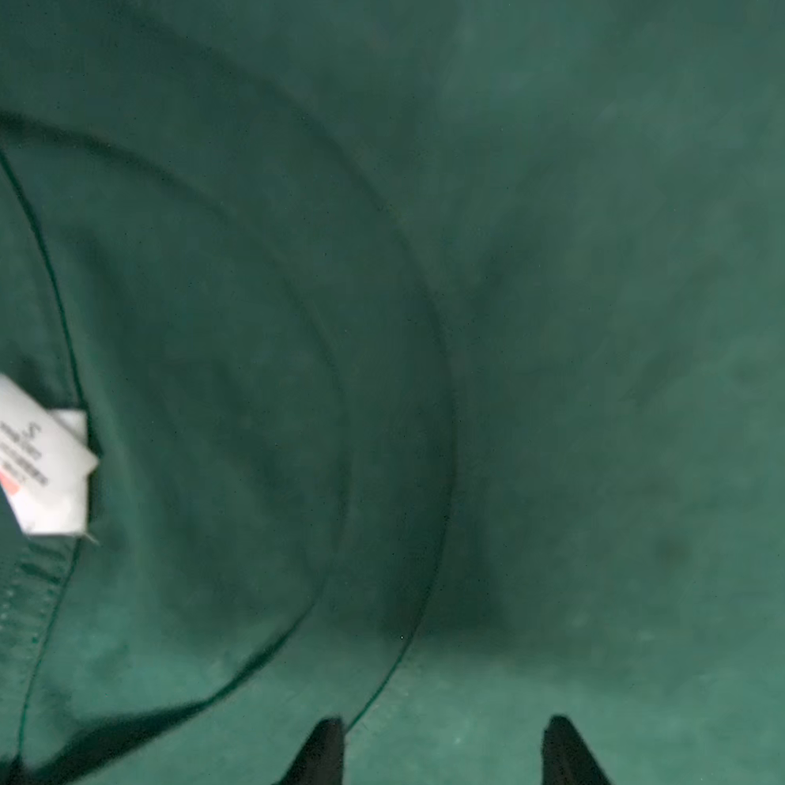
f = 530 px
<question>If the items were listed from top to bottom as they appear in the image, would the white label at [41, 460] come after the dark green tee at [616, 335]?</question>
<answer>yes</answer>
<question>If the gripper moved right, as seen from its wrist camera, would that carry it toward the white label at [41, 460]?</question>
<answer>no</answer>
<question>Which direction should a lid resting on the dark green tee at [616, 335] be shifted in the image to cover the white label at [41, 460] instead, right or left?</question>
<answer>left</answer>
